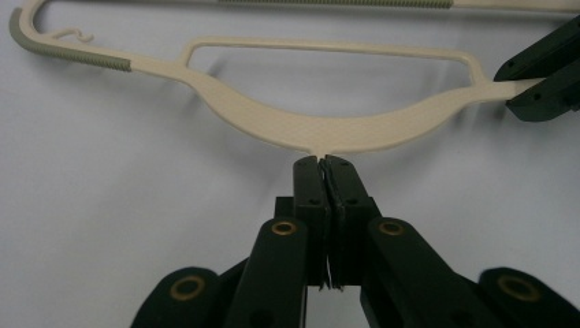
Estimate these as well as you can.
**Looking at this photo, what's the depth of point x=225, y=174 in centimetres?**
15.5 centimetres

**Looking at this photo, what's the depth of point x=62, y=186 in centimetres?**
15.8 centimetres

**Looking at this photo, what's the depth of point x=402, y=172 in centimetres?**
15.2 centimetres

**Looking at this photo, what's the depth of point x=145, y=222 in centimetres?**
14.9 centimetres

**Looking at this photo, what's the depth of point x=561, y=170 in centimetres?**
14.8 centimetres

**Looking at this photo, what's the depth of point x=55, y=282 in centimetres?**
14.1 centimetres

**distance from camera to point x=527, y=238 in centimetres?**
13.8 centimetres

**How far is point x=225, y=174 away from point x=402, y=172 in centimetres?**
9.2 centimetres

